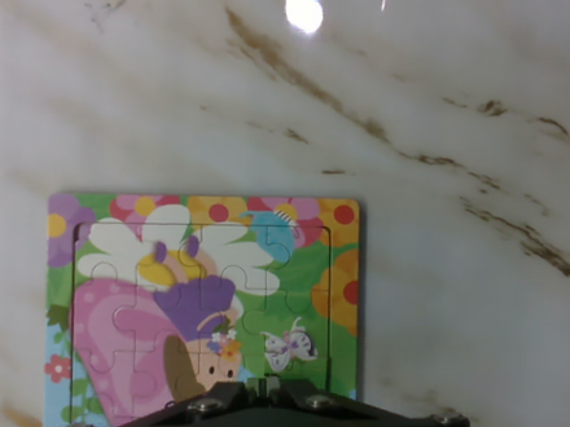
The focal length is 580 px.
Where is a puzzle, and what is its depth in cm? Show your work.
Pixel: (205, 284)
Opposite edges: (48, 310), (356, 315)
Span in the image = √((356 - 48)² + (315 - 310)²) = 308 px
Actual span ≈ 14.7 cm
Depth = focal length × actual span / span in the image = 580 × 14.7 / 308 = 27.7 cm
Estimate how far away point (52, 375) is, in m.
0.283
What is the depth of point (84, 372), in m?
0.281
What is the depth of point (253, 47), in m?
0.277
